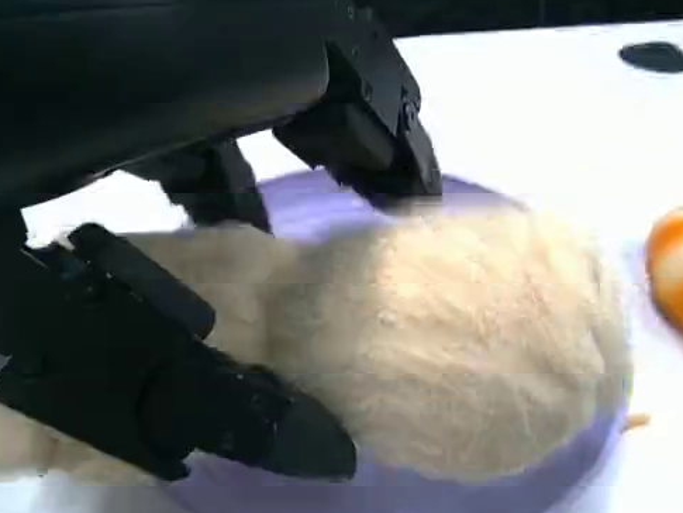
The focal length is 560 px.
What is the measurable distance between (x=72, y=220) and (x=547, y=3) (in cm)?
70.0

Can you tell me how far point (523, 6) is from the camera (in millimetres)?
752

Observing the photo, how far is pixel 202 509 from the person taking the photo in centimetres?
18.4

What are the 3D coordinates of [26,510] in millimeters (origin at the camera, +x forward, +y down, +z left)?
(195, 90, 111)

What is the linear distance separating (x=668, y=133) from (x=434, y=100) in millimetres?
161

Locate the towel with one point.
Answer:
(471,338)

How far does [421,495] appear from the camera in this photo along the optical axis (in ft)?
0.606

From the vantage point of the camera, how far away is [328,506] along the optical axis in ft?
0.603

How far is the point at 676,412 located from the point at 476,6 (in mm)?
665

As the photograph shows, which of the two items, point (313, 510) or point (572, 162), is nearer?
point (313, 510)

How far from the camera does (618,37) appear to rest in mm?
500

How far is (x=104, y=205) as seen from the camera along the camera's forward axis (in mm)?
331

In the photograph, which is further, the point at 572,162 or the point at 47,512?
the point at 572,162

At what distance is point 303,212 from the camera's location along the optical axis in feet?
0.956

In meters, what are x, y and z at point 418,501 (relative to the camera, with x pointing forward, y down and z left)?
(0.184, 0.080, -0.025)

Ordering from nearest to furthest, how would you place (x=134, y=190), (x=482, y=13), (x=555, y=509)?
(x=555, y=509) < (x=134, y=190) < (x=482, y=13)

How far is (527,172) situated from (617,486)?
199 mm

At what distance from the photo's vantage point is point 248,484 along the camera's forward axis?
0.620 ft
